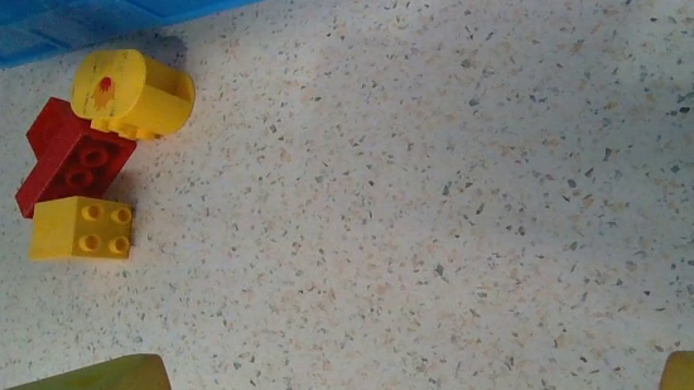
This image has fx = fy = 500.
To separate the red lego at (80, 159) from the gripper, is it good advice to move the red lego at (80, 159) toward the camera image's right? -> no
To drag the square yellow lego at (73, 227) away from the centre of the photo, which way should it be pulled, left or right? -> left
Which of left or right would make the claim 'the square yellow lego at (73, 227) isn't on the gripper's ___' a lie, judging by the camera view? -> left
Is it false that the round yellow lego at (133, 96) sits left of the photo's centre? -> no
